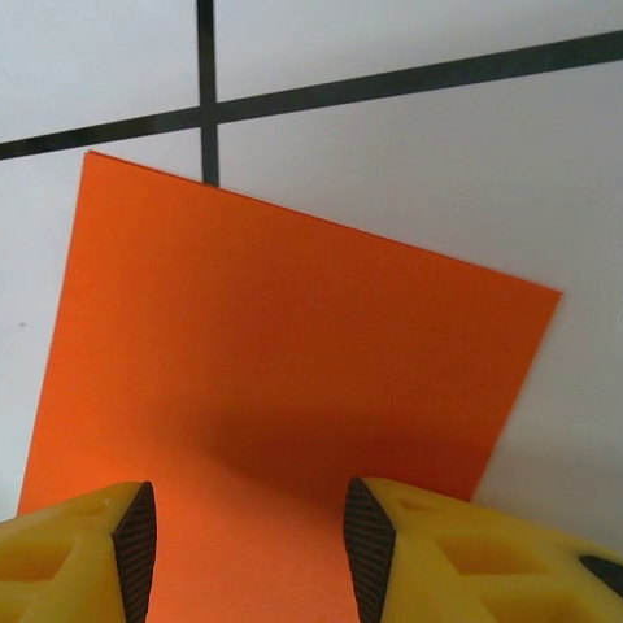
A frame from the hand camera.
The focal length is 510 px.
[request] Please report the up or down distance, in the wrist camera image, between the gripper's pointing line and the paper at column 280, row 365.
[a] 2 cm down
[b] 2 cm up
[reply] [b] 2 cm up
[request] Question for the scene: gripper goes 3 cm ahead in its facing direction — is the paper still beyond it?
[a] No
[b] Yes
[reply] [a] No
